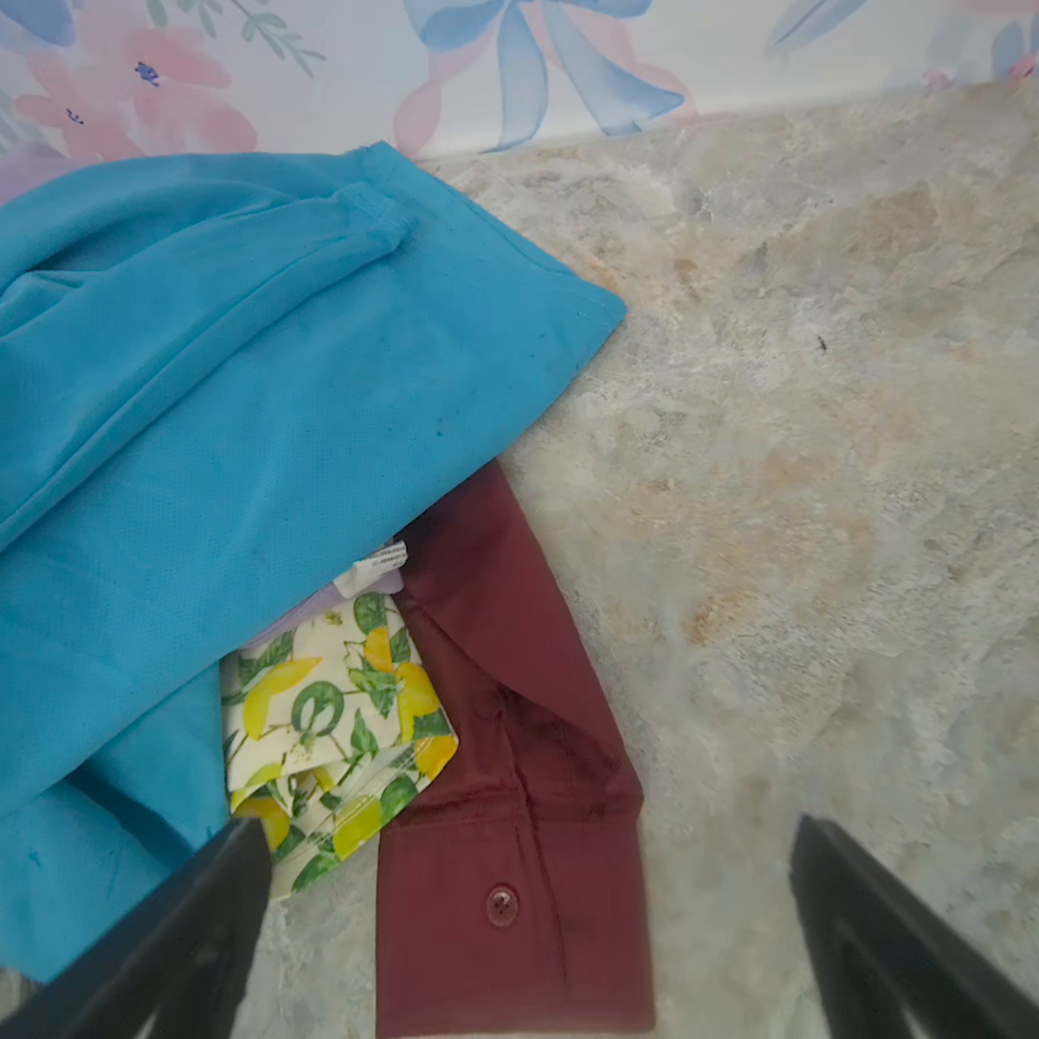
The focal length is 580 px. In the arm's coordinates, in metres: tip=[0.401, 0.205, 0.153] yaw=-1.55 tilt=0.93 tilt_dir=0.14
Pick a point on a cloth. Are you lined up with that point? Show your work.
Cloth: at (340, 741)
Where the gripper would land if it went straight down: (582, 835)
Gap right in the image ≈ -0.082 m
Gap up in the image ≈ 0.030 m
Image right, in the arm's axes = (cos(yaw), sin(yaw)) = (cos(-1.55), sin(-1.55)) = (0.021, -1.000)
Image up, in the arm's axes = (-sin(yaw), cos(yaw)) = (1.000, 0.021)
Move = gap right × image right + gap up × image up = -0.082 × (0.021, -1.000) + 0.030 × (1.000, 0.021) = (0.028, 0.083) m
Target = tip + move = (0.401, 0.205) + (0.028, 0.083) = (0.429, 0.288) m
Distance to move = √(0.028² + 0.083²) = 0.088 m
Lined up (within 0.02 m)? 0.088 ≥ 0.02, so no
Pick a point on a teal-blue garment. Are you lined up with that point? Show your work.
Teal-blue garment: at (190, 373)
Where the gripper would land if it went straight down: (582, 835)
Gap right in the image ≈ -0.136 m
Gap up in the image ≈ 0.150 m
Image right, in the arm's axes = (cos(yaw), sin(yaw)) = (cos(-1.55), sin(-1.55)) = (0.021, -1.000)
Image up, in the arm's axes = (-sin(yaw), cos(yaw)) = (1.000, 0.021)
Move = gap right × image right + gap up × image up = -0.136 × (0.021, -1.000) + 0.150 × (1.000, 0.021) = (0.147, 0.139) m
Target = tip + move = (0.401, 0.205) + (0.147, 0.139) = (0.548, 0.344) m
Distance to move = √(0.147² + 0.139²) = 0.202 m
Lined up (within 0.02 m)? 0.202 ≥ 0.02, so no
